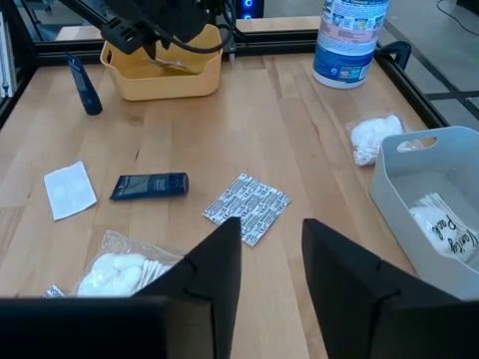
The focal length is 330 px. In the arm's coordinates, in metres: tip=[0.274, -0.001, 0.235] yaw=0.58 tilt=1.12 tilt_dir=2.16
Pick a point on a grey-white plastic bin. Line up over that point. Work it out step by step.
Grey-white plastic bin: pixel (460, 169)
Where the gripper would land: below the image
Offset right in the image ≈ 0.283 m
Offset up in the image ≈ 0.252 m
Image right, in the arm's axes = (cos(yaw), sin(yaw)) = (cos(0.58), sin(0.58)) = (0.836, 0.548)
Image up, in the arm's axes = (-sin(yaw), cos(yaw)) = (-0.548, 0.836)
Move = offset right · image right + offset up · image up = 0.283 · (0.836, 0.548) + 0.252 · (-0.548, 0.836) = (0.098, 0.366) m
Goal = tip + move = (0.274, -0.001) + (0.098, 0.366) = (0.372, 0.365) m
Distance to move = √(0.098² + 0.366²) = 0.379 m
Lined up to begin with (within 0.02 m)? 0.379 ≥ 0.02, so no
